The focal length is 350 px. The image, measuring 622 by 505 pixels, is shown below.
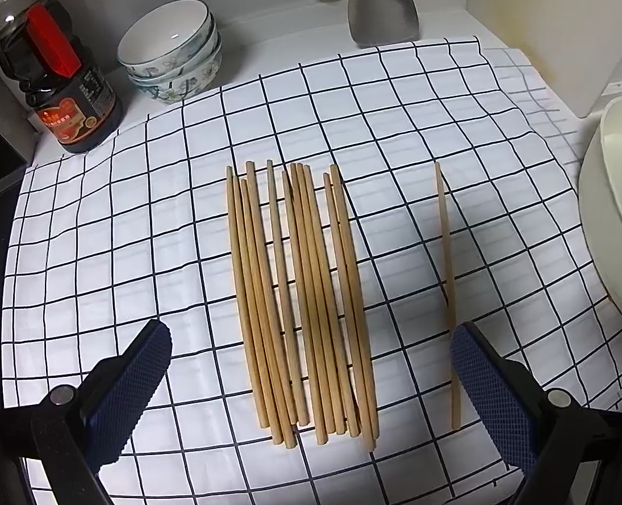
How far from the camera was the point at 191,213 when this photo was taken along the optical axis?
313 millimetres

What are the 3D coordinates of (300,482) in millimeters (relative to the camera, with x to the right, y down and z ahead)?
(-8, 170, 216)

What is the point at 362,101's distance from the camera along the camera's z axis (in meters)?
0.349

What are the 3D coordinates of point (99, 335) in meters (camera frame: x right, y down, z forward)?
(-0.194, 0.080, 0.272)

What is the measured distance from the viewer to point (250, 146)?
339 mm

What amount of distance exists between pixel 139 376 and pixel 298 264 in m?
0.203

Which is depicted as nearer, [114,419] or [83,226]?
[114,419]

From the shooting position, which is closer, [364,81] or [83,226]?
[83,226]

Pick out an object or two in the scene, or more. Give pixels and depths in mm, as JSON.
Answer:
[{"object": "metal spatula", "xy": [383, 0], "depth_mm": 326}, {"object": "white checked cloth", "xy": [141, 215], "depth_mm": 318}, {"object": "soy sauce bottle", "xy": [53, 74], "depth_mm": 268}]

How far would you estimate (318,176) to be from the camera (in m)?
0.319

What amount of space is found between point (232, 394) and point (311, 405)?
60 mm

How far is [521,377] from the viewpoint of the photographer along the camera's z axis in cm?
7.5

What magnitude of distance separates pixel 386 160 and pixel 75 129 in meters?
0.359

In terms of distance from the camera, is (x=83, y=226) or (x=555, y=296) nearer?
(x=555, y=296)

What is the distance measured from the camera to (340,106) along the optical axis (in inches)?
13.71

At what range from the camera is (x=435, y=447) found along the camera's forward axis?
218 millimetres

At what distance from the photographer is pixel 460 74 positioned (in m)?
0.353

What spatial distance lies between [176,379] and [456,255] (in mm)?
254
